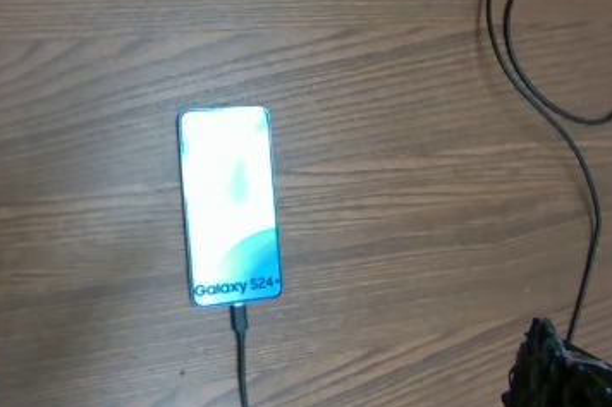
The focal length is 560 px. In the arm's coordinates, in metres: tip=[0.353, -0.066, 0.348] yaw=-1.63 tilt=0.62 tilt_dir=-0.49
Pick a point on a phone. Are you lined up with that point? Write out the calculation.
Phone: at (226, 134)
Going straight down, the gripper lands at: (124, 249)
Error right in the image ≈ 0.076 m
Error up in the image ≈ 0.093 m
Image right, in the arm's axes = (cos(yaw), sin(yaw)) = (cos(-1.63), sin(-1.63)) = (-0.059, -0.998)
Image up, in the arm's axes = (-sin(yaw), cos(yaw)) = (0.998, -0.059)
Move = error right × image right + error up × image up = 0.076 × (-0.059, -0.998) + 0.093 × (0.998, -0.059) = (0.088, -0.081) m
New position = tip + move = (0.353, -0.066) + (0.088, -0.081) = (0.441, -0.147) m
Distance to move = √(0.088² + (-0.081)²) = 0.120 m
Lined up (within 0.02 m)? 0.120 ≥ 0.02, so no
